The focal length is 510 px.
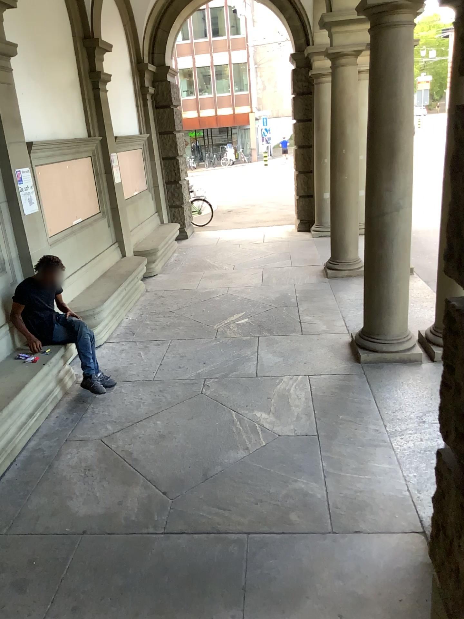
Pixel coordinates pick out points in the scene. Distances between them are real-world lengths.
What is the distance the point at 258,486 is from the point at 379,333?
224 cm

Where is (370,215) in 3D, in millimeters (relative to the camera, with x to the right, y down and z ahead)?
(1305, -822, 4820)

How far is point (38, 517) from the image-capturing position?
10.5ft

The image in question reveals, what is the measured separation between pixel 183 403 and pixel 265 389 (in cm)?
73

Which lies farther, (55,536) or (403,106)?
(403,106)

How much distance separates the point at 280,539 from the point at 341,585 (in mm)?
422

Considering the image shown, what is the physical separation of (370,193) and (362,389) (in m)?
1.80

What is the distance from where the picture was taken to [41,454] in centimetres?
382

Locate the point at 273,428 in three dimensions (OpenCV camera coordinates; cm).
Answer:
(33, 97, 397)

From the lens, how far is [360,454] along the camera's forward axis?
3.56 m

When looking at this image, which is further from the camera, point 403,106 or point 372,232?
point 372,232

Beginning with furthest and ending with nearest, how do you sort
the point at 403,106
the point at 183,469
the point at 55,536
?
the point at 403,106, the point at 183,469, the point at 55,536

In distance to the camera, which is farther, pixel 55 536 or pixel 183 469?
pixel 183 469

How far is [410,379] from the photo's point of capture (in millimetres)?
4559

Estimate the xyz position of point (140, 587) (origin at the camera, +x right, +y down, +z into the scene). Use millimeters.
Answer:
(-469, 1472, 2650)

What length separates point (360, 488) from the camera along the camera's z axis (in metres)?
3.23

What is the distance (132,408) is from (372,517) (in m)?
2.20

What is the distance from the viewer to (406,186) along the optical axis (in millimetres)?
4418

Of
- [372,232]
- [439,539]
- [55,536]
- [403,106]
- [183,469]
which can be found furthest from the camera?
[372,232]

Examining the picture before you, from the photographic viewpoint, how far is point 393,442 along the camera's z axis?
144 inches

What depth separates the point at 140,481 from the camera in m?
3.46

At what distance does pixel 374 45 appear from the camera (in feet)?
14.1

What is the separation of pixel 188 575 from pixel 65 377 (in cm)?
257
